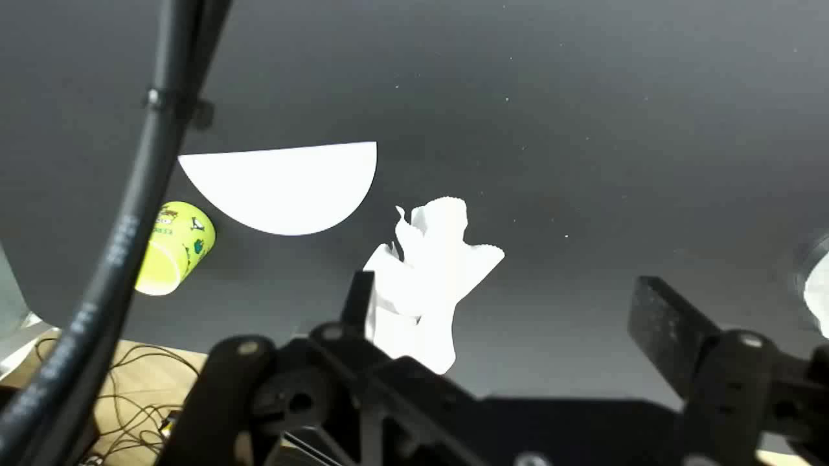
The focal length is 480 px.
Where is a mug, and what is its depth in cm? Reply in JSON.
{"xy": [184, 243], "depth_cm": 59.6}
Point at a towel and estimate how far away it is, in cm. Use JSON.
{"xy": [441, 265], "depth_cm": 36.2}
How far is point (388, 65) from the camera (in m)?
0.52
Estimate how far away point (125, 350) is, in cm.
203.1
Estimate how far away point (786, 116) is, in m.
0.50
